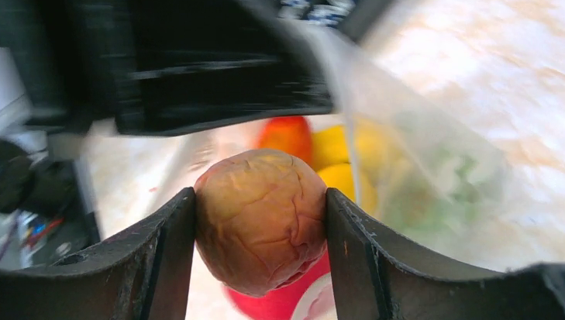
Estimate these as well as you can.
Question: Point <69, 59> is how far from the camera (centimetres)? Reply in plain English.
Answer: The camera is 8.9 centimeters from point <69, 59>.

Question: Say the depth of point <556, 82>. [centimetres] Reply in plain English.
Answer: 33.0 centimeters from the camera.

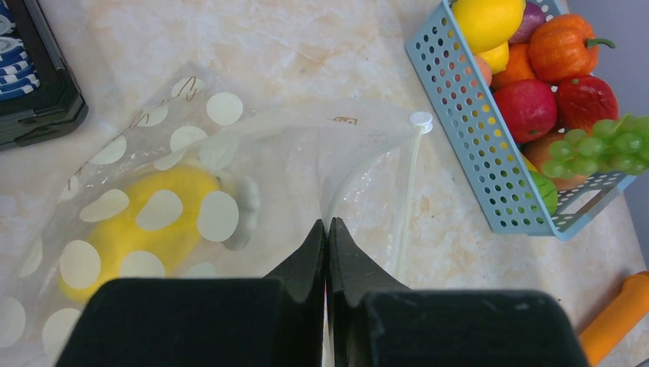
Question: Point <464, 241> is how far from the camera (centimetres)? Reply in plain English.
Answer: The camera is 39.6 centimeters from point <464, 241>.

Question: Say the depth of point <216, 157>. [centimetres] Reply in plain English.
Answer: 29.3 centimeters from the camera.

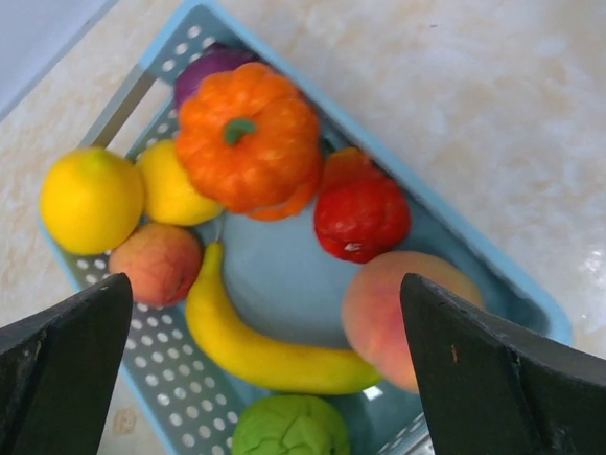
Question: Point <325, 297> is how far from the camera (centimetres)? Reply in plain English.
Answer: The camera is 31.8 centimeters from point <325, 297>.

Question: Say the depth of point <315, 62>. [centimetres] Reply in plain English.
Answer: 34.5 centimeters from the camera.

